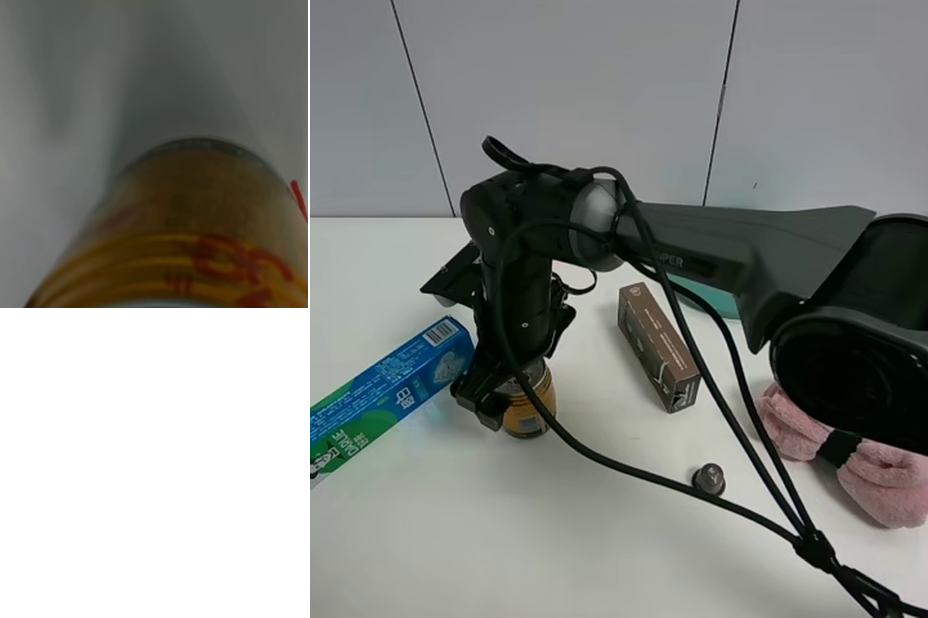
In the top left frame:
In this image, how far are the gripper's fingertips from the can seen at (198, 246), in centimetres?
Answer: 4.3 cm.
